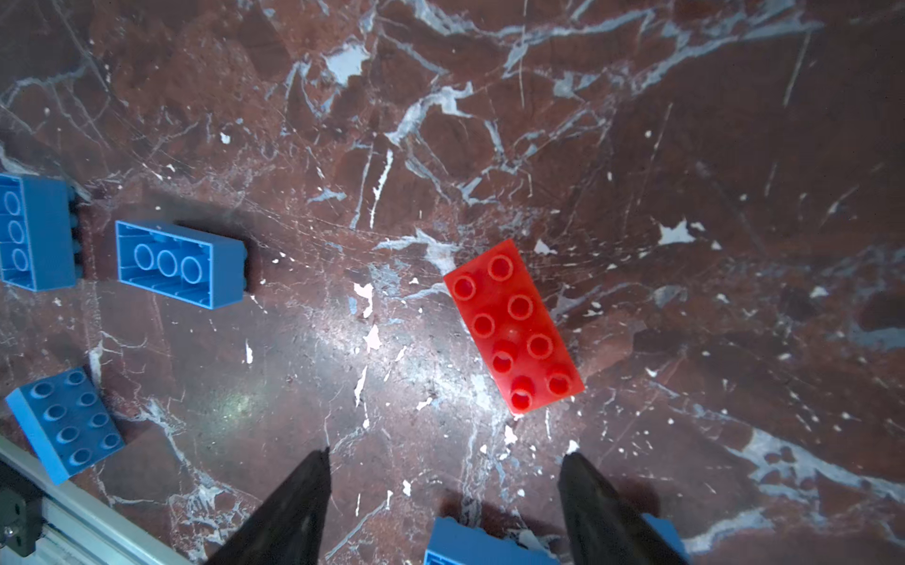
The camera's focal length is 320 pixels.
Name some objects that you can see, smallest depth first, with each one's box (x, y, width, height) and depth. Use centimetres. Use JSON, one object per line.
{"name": "red toy brick", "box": [444, 240, 140, 174], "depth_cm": 12.8}
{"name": "blue toy brick", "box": [116, 221, 131, 88], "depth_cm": 16.1}

